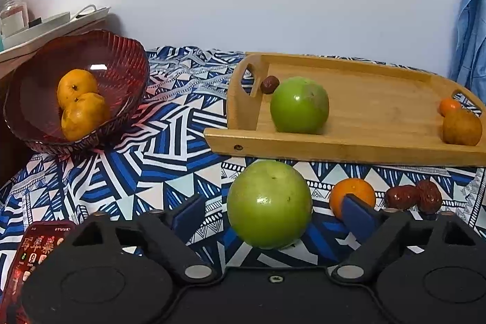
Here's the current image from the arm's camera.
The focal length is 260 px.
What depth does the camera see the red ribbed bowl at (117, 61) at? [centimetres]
31.5 centimetres

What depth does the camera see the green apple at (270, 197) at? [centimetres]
14.3 centimetres

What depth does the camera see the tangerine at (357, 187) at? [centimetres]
17.9 centimetres

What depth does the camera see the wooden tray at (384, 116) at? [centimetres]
30.3 centimetres

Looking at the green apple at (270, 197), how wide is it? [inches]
2.0 inches

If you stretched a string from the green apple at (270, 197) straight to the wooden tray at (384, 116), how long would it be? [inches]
8.6 inches

